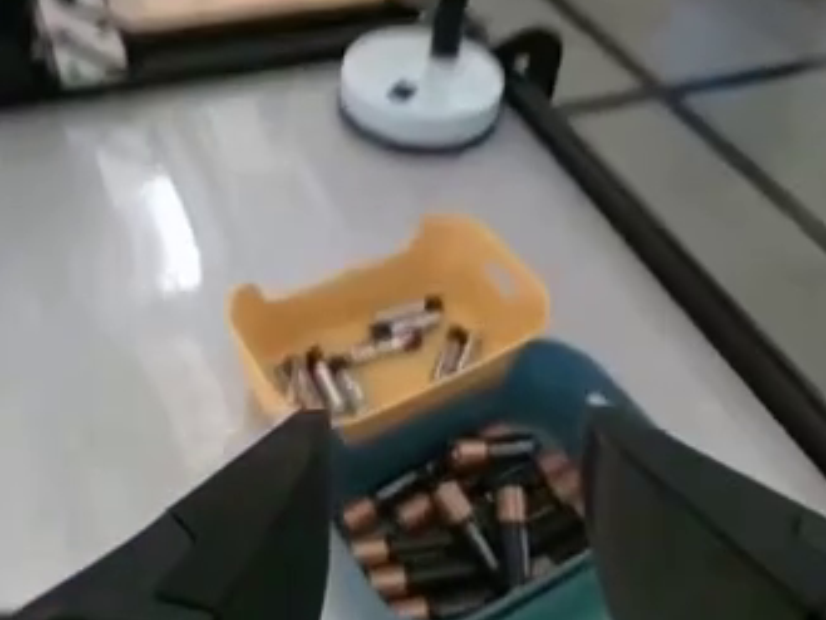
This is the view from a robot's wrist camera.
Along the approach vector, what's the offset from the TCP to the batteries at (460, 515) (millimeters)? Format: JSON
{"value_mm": 226}

